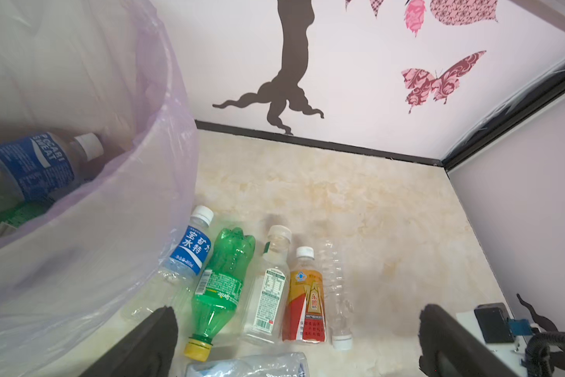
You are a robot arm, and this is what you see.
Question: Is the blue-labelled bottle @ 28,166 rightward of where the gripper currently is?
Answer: no

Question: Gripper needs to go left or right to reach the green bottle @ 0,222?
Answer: left

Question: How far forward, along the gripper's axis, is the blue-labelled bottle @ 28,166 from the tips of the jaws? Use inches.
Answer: 7.6 inches

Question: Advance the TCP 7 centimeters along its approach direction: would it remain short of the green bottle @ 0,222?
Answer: yes

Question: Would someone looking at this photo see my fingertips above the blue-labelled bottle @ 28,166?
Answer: no

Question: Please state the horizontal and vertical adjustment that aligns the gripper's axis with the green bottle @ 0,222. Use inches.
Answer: left: 12.5 inches and down: 3.2 inches

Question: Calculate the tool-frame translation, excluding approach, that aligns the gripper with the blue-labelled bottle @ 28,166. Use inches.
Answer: left: 11.1 inches and down: 1.2 inches

